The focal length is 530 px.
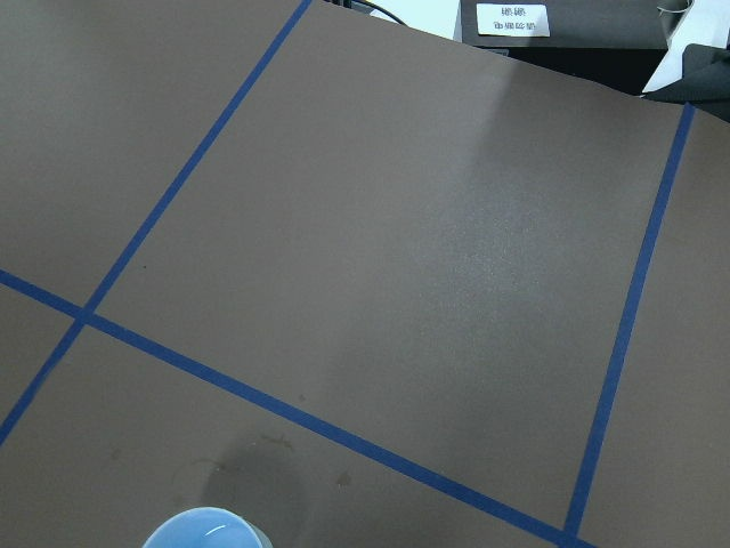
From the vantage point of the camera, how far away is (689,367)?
15.76 inches

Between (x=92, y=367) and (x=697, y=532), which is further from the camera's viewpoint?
(x=92, y=367)

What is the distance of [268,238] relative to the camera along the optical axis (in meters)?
0.451

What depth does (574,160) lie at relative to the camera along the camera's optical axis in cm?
47.7

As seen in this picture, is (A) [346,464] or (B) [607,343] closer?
(A) [346,464]

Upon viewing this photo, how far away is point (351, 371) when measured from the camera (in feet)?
1.324

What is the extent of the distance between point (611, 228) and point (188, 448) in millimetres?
383

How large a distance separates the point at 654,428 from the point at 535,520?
111 millimetres

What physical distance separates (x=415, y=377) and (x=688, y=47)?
574mm

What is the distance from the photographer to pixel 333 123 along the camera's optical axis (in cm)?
49.8

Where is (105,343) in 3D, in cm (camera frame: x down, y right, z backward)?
(5.6, -20.6, -41.6)

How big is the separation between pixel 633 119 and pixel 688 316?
0.641 feet

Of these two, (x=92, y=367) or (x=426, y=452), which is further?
(x=92, y=367)

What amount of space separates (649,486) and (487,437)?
0.378 feet

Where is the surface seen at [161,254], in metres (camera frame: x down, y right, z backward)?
(-0.015, -0.173, -0.447)

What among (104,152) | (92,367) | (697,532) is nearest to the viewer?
(697,532)

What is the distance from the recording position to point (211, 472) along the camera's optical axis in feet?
1.234

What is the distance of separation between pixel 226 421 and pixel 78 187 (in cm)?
25.8

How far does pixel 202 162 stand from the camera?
48.3 cm

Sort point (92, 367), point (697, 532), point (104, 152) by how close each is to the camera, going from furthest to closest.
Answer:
point (104, 152) > point (92, 367) > point (697, 532)

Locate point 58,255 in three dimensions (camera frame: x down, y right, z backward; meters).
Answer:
(-0.014, -0.261, -0.448)

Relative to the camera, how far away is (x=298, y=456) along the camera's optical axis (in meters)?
0.380

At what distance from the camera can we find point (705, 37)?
66.4 cm
